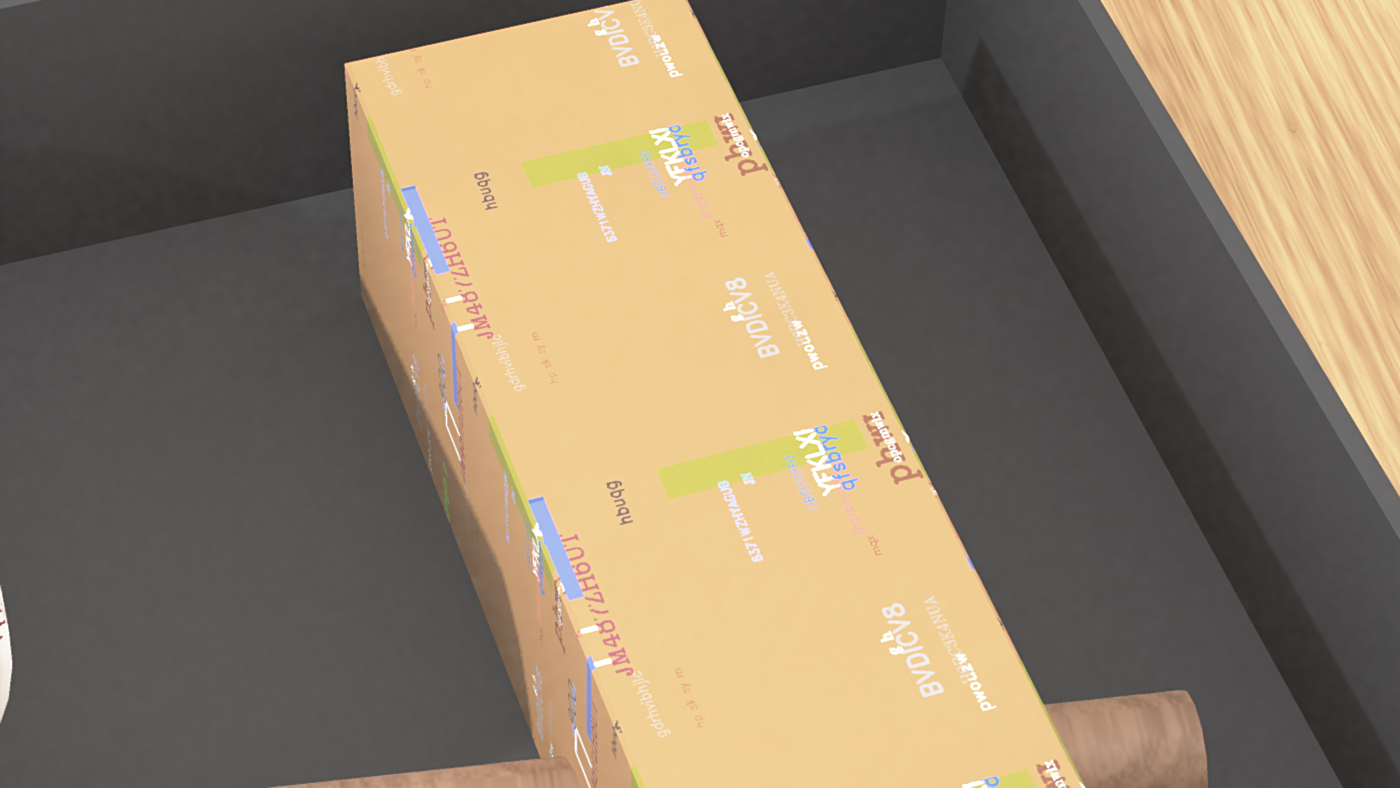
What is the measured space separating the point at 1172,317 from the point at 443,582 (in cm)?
15.5

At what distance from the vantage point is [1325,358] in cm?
75.6

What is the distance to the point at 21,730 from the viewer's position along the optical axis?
68.1cm

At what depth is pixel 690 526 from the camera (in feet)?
2.063

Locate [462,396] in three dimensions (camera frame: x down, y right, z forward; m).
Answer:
(0.000, -0.045, 0.666)

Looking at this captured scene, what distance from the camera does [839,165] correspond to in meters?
0.787

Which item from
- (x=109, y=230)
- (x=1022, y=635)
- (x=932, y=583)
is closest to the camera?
(x=932, y=583)

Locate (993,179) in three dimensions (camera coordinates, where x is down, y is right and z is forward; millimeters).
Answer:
(-48, 65, 785)

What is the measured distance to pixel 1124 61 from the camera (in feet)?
2.318

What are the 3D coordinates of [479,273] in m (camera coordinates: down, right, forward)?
(-0.023, -0.042, 0.668)

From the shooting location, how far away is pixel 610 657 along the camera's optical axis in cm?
60.9

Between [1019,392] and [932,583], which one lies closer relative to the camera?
[932,583]

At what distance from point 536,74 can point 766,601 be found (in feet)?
0.455

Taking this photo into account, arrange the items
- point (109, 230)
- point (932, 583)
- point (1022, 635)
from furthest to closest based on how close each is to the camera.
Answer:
point (109, 230), point (1022, 635), point (932, 583)

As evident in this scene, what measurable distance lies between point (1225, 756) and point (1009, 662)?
0.090 meters

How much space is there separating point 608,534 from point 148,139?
176 millimetres

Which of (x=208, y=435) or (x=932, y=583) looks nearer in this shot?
(x=932, y=583)

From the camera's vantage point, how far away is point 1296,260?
77.5 centimetres

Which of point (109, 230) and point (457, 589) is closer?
point (457, 589)

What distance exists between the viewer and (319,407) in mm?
737

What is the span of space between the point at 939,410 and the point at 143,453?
165mm

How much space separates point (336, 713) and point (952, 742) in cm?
14.2

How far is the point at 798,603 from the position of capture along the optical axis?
61.8 cm
